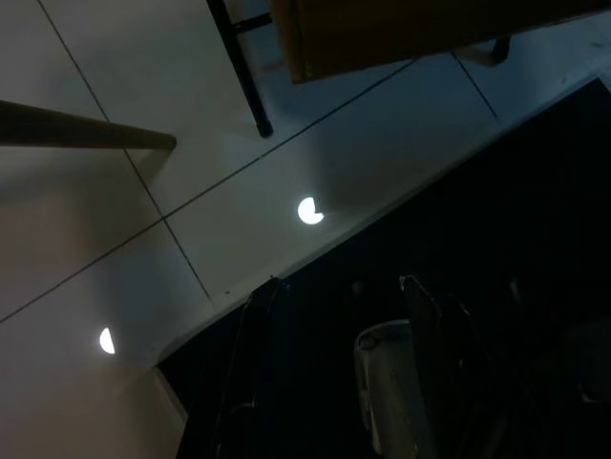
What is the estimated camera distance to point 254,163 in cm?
70.5

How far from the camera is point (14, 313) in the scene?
0.763 meters

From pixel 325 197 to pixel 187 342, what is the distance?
363 mm

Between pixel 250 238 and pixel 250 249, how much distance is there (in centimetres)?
1.9

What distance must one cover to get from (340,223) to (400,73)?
28.7cm

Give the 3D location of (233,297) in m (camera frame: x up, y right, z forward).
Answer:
(-0.119, -0.138, 0.707)

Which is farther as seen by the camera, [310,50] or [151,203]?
[151,203]

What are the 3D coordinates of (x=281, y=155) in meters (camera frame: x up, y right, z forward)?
(0.140, -0.051, 0.705)

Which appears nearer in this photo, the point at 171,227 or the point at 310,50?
the point at 310,50

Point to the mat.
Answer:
(495, 239)

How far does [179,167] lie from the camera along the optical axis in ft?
2.371

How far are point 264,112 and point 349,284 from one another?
336 mm

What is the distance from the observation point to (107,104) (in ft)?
2.396

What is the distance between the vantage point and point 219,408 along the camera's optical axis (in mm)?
70

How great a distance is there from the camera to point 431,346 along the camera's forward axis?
3.50 inches

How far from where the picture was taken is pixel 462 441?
0.073 m

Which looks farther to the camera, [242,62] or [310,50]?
[242,62]

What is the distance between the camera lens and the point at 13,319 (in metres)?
0.762
